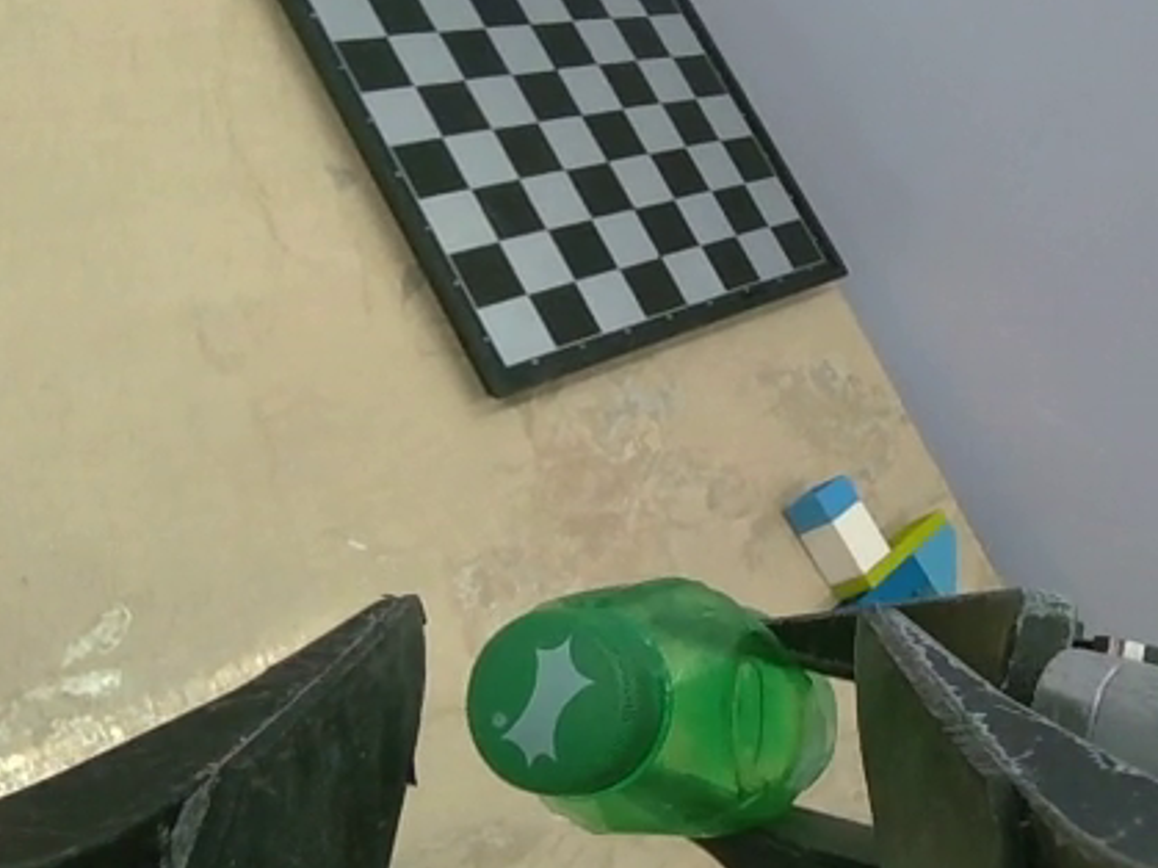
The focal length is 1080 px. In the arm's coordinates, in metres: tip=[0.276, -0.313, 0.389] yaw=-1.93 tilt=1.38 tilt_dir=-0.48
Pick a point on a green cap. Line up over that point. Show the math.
Green cap: pixel (565, 700)
Where the gripper would land: (544, 679)
Error right in the picture ≈ 0.003 m
Error up in the picture ≈ -0.003 m
Picture right, in the arm's axes = (cos(yaw), sin(yaw)) = (cos(-1.93), sin(-1.93)) = (-0.352, -0.936)
Picture up, in the arm's axes = (-sin(yaw), cos(yaw)) = (0.936, -0.352)
Move = error right × picture right + error up × picture up = 0.003 × (-0.352, -0.936) + (-0.003) × (0.936, -0.352) = (-0.004, -0.002) m
New position = tip + move = (0.276, -0.313) + (-0.004, -0.002) = (0.272, -0.315) m
Length of the move = √((-0.004)² + (-0.002)²) = 0.004 m
Already lined up (within 0.02 m)? 0.004 < 0.02, so yes
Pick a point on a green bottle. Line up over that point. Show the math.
Green bottle: pixel (645, 706)
Where the gripper would land: (544, 679)
Error right in the picture ≈ 0.016 m
Error up in the picture ≈ -0.003 m
Picture right, in the arm's axes = (cos(yaw), sin(yaw)) = (cos(-1.93), sin(-1.93)) = (-0.352, -0.936)
Picture up, in the arm's axes = (-sin(yaw), cos(yaw)) = (0.936, -0.352)
Move = error right × picture right + error up × picture up = 0.016 × (-0.352, -0.936) + (-0.003) × (0.936, -0.352) = (-0.008, -0.014) m
New position = tip + move = (0.276, -0.313) + (-0.008, -0.014) = (0.268, -0.327) m
Length of the move = √((-0.008)² + (-0.014)²) = 0.016 m
Already lined up (within 0.02 m)? 0.016 < 0.02, so yes
